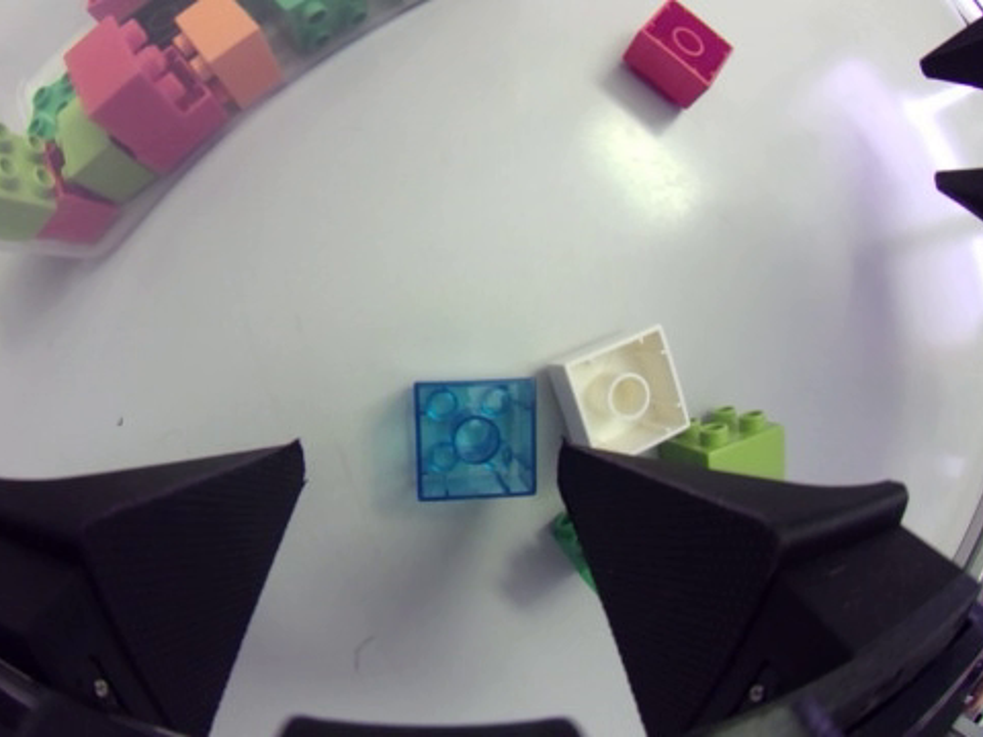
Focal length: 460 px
To grab the lime-green brick at column 101, row 166 from the side while staying clear of the translucent blue brick at column 474, row 412, approach from its right or left side, camera's view? -> Left
Would a robot be mistaken if it reported that the lime green brick at column 732, row 443 appears left of the translucent blue brick at column 474, row 412 in the camera image? -> Yes
Drawing a vertical divider line midway between the lime-green brick at column 101, row 166 and the lime green brick at column 732, row 443, which side of it is the lime green brick at column 732, row 443 on, left or right? -> Right
